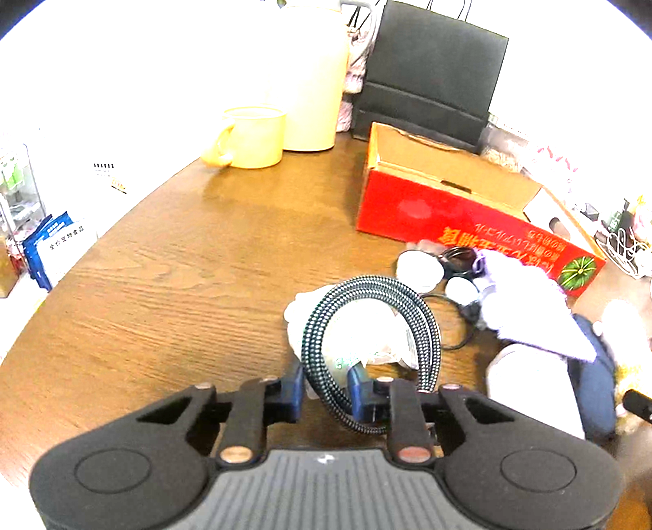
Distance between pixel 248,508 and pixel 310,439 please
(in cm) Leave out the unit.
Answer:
12
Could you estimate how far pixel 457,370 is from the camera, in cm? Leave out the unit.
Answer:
21
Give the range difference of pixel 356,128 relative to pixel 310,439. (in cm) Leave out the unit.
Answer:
40
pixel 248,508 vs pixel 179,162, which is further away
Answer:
pixel 179,162
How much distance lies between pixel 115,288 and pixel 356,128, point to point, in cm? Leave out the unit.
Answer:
54
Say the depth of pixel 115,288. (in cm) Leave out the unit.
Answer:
21
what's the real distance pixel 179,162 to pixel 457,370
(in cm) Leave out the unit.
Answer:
93
